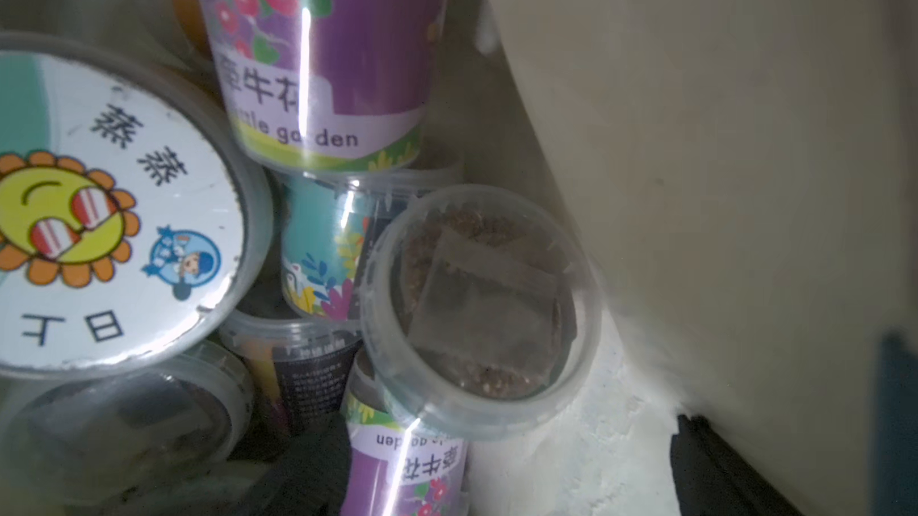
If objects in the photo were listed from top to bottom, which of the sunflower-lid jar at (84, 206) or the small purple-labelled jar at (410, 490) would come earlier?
the sunflower-lid jar
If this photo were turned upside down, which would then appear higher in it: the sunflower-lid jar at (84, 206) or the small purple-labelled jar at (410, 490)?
the small purple-labelled jar
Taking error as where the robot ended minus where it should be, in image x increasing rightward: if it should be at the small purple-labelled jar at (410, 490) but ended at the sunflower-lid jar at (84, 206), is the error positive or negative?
negative
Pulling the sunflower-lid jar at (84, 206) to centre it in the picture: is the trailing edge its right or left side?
left
